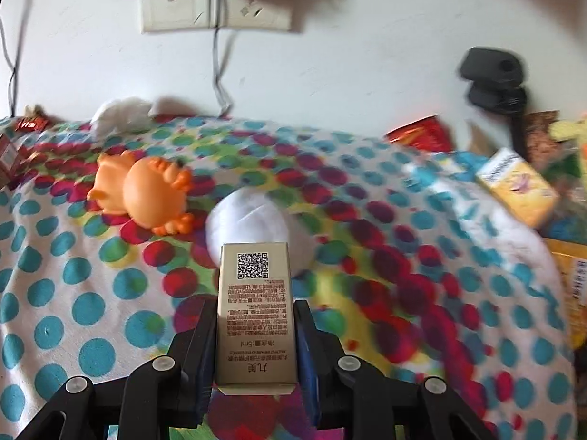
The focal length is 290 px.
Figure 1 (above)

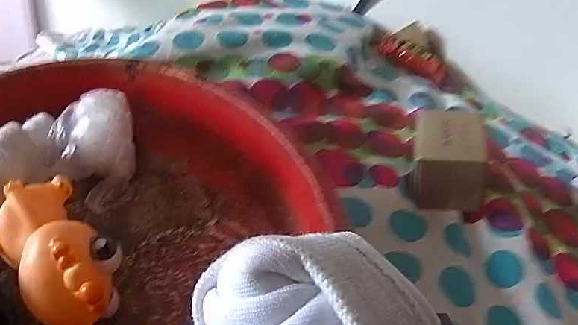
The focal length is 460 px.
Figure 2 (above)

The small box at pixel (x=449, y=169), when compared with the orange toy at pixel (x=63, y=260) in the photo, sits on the right.
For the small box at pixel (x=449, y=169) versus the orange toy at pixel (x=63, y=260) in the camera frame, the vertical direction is up.
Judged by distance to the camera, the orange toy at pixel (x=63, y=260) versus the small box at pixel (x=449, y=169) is closer.
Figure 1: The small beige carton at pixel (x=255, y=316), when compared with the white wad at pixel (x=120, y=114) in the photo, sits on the right.
